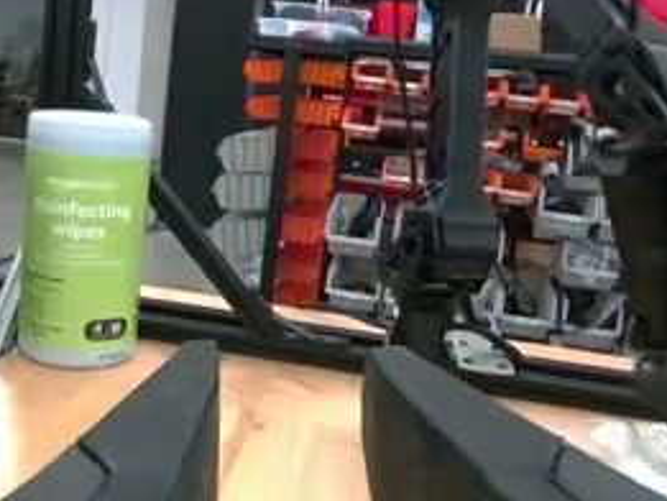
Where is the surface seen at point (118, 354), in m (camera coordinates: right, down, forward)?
(-0.186, 0.089, 0.700)

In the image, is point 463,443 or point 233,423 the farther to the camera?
point 233,423

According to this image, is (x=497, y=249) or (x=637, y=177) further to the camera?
(x=497, y=249)

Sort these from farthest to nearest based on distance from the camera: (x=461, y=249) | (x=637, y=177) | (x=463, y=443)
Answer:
(x=461, y=249) → (x=637, y=177) → (x=463, y=443)

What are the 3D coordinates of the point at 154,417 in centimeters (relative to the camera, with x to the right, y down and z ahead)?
(-1.8, 1.6, 8.0)

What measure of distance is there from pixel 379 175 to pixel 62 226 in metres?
2.17

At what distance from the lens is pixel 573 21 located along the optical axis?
600 millimetres

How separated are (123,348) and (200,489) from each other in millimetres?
649

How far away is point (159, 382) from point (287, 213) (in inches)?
106.77

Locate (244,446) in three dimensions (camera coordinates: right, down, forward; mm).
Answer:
(-67, 141, 601)

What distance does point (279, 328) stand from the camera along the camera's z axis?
0.79m

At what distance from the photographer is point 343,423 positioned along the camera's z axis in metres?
0.67

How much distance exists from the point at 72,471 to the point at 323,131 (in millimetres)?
2723

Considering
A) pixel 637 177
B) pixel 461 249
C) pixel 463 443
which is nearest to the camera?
pixel 463 443

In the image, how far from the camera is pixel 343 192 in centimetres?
278.8

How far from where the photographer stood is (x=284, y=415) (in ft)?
2.18

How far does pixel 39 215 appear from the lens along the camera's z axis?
65.7 centimetres

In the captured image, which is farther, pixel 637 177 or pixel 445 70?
pixel 445 70

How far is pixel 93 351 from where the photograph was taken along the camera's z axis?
0.68 metres

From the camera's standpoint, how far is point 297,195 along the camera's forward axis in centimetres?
278.5

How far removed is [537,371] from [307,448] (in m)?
0.28

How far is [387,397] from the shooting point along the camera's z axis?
0.318ft
